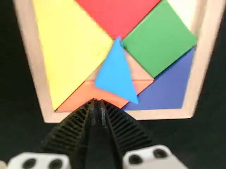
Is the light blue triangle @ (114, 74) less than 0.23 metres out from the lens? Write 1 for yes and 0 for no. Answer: 1
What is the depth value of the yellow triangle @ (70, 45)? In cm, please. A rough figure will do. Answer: Somewhere near 10 centimetres.
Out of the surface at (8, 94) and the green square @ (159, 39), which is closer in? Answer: The closer one is the green square @ (159, 39).
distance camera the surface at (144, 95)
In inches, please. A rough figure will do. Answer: 5 inches.
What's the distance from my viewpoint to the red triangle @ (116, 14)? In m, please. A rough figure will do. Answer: Roughly 0.10 metres.
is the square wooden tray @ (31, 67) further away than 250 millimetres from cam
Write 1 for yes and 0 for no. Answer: 0
